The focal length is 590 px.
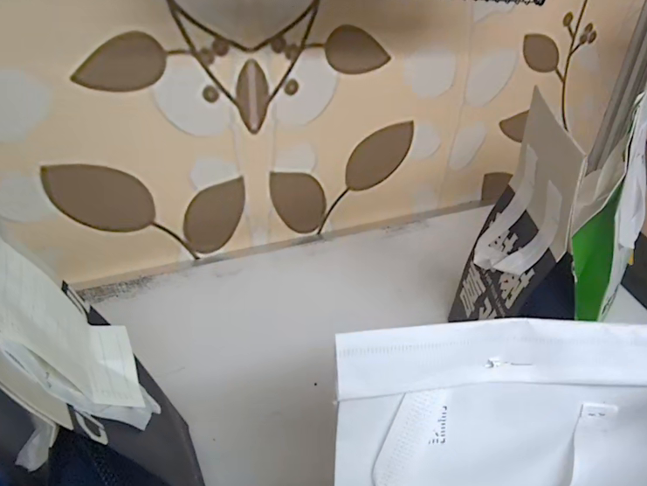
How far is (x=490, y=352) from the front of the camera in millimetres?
336

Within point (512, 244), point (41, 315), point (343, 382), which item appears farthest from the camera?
point (512, 244)

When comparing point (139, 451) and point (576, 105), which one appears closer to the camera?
point (139, 451)

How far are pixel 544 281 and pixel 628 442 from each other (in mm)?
186

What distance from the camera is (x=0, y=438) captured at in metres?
0.400

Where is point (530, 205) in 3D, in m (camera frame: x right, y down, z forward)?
(0.195, -0.033, 0.532)

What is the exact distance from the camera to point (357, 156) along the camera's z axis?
30.78 inches

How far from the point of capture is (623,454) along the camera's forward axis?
0.336 m

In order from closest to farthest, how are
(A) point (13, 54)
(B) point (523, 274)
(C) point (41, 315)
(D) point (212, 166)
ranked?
1. (C) point (41, 315)
2. (B) point (523, 274)
3. (A) point (13, 54)
4. (D) point (212, 166)

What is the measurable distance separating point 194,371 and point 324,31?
366 mm

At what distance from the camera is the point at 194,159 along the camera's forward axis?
70.3cm

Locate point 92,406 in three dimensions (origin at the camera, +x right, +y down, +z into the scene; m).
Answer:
(-0.130, 0.092, 0.364)

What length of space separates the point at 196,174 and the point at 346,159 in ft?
0.601

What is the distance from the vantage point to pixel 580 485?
339mm

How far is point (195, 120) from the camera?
0.682 metres

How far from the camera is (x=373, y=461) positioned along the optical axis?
0.336 metres

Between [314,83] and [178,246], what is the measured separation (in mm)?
240

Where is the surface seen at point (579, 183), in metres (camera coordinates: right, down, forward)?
(0.198, -0.044, 0.434)

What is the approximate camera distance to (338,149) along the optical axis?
768 millimetres

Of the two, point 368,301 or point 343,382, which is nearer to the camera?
point 343,382

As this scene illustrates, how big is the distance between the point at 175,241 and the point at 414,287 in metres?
0.286

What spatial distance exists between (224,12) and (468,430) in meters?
0.468
